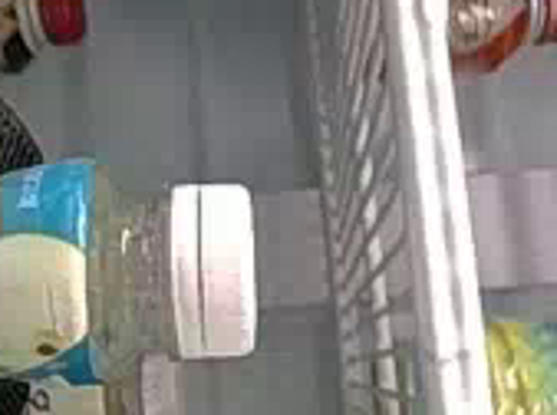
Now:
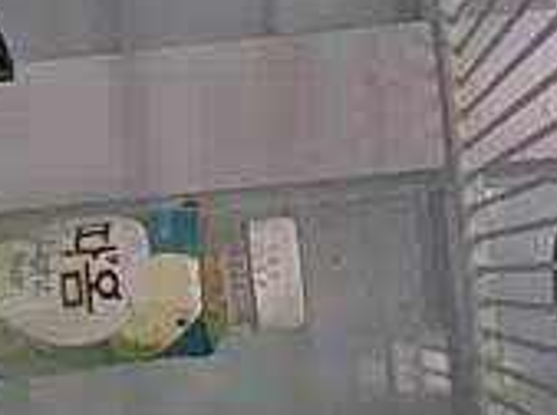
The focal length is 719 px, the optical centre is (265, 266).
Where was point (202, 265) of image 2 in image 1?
[108, 387]
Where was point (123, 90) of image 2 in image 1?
hidden
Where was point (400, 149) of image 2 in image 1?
[294, 288]
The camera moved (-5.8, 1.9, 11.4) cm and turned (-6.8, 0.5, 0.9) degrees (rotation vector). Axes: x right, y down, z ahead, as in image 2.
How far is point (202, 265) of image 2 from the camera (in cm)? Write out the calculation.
Match in image 1: (108, 387)
Lens distortion: small
Corrected for the turn = (108, 387) rotated by (6.8, -0.5, -0.9) degrees = (105, 303)
Disparity in x = 105 - 202 = -97 px
Pixels from centre = 105 - 265 = -160 px
Depth = (focal length * move right - pixels from centre * move ahead) / disparity = (719 * (-5.8) - (-160) * 11.4) / (-97) = (-4170.2 - (-1824)) / (-97) = -2346.2 / (-97) = 24.2 cm
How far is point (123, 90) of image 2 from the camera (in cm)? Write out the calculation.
Match in image 1: hidden, so can't triangulate
Depth ≈ 40.2 cm
